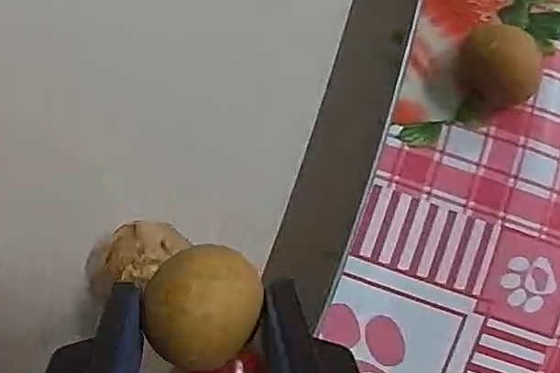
<question>Give me the width of the round tan-yellow fruit at (204, 295), please.
a. 23 millimeters b. 11 millimeters</question>
<answer>a</answer>
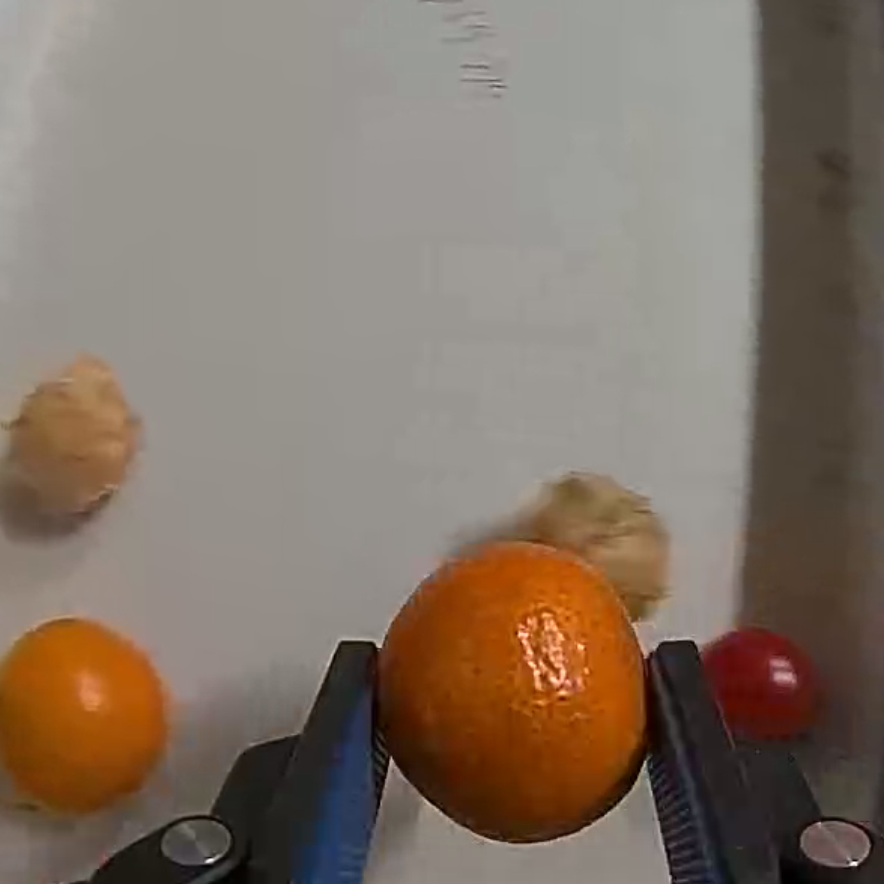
<question>Give me the width of the tangerine at (511, 660), please.
a. 15 millimeters b. 32 millimeters</question>
<answer>b</answer>
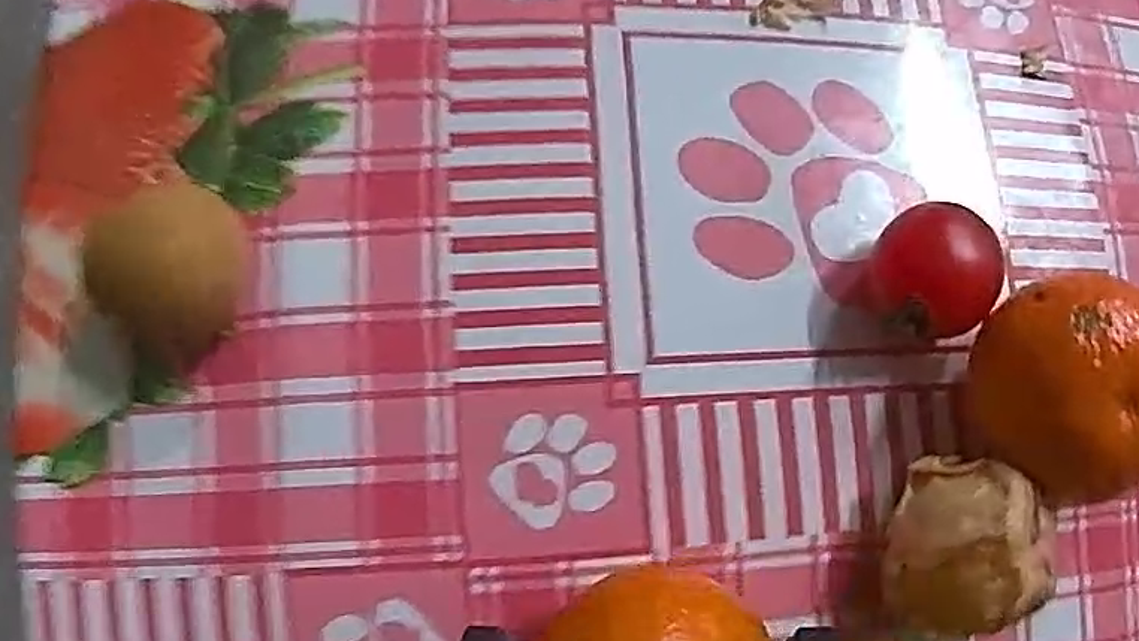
<question>Give me the width of the red cherry tomato at (934, 281), please.
a. 22 millimeters b. 43 millimeters c. 82 millimeters</question>
<answer>a</answer>
